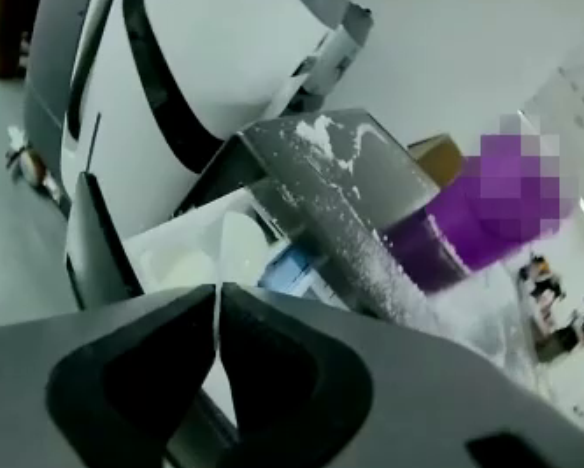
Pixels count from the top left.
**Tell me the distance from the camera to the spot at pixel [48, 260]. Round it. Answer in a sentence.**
From the viewpoint of this photo, the spot at pixel [48, 260] is 67 cm away.

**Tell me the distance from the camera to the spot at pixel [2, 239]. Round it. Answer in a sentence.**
From the viewpoint of this photo, the spot at pixel [2, 239] is 57 cm away.

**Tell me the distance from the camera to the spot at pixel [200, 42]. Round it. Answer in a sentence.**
From the viewpoint of this photo, the spot at pixel [200, 42] is 32 cm away.

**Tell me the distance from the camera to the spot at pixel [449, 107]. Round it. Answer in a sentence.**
From the viewpoint of this photo, the spot at pixel [449, 107] is 133 cm away.

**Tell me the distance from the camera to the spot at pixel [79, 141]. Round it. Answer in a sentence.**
From the viewpoint of this photo, the spot at pixel [79, 141] is 46 cm away.

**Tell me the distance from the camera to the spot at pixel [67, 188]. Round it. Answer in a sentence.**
From the viewpoint of this photo, the spot at pixel [67, 188] is 58 cm away.

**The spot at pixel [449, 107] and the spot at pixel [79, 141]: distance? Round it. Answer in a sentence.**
The actual distance between the spot at pixel [449, 107] and the spot at pixel [79, 141] is close to 171 cm.

